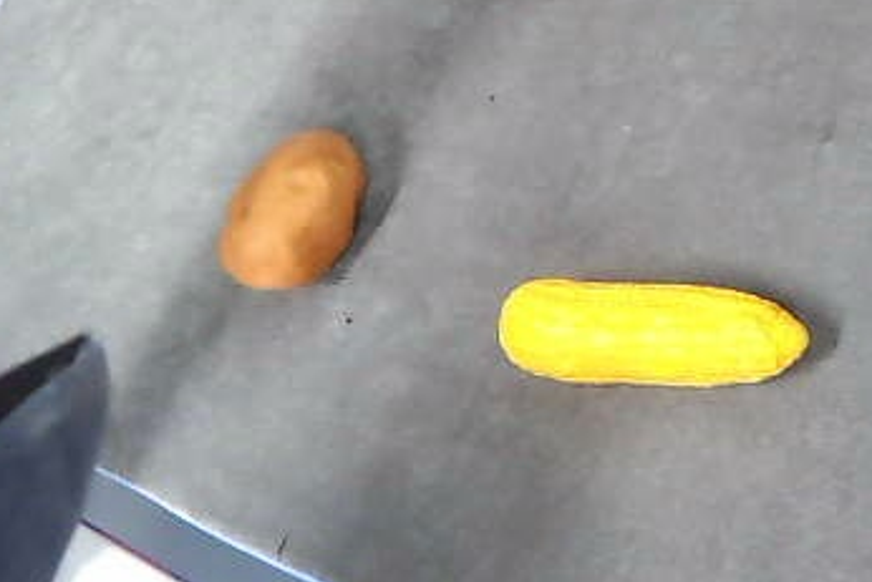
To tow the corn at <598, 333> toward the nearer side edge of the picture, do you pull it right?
yes

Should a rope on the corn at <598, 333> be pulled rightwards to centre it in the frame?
no

